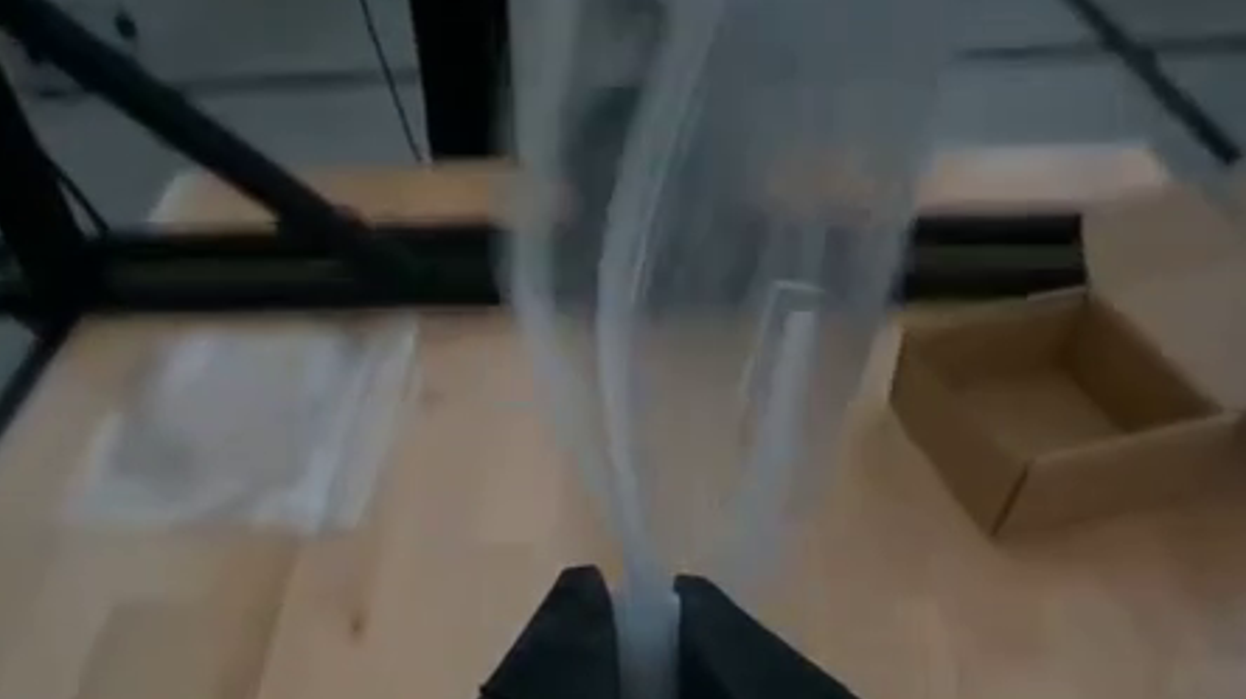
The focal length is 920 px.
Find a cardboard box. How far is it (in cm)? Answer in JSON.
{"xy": [1079, 397], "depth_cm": 48.6}
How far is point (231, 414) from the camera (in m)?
0.53
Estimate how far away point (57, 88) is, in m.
2.50
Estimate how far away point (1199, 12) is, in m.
2.36
